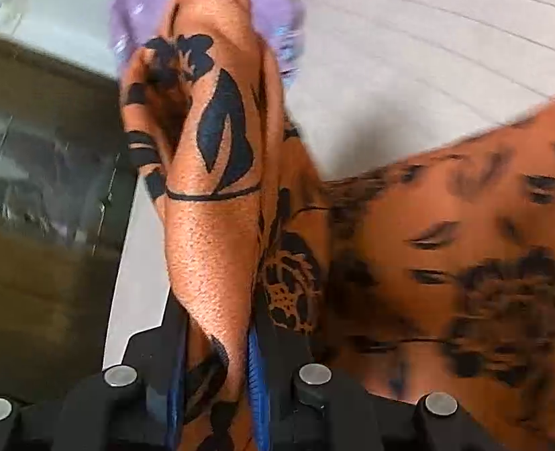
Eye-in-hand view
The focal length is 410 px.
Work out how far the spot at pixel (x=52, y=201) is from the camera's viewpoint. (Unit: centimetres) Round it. 108 centimetres.
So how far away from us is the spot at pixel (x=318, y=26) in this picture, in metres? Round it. 0.48 metres.
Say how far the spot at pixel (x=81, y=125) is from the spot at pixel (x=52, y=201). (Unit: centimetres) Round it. 26 centimetres.
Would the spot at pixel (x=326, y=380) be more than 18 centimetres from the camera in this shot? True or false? False.
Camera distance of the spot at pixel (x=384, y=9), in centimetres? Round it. 38 centimetres.
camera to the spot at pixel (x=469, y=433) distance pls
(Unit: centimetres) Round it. 7 centimetres.
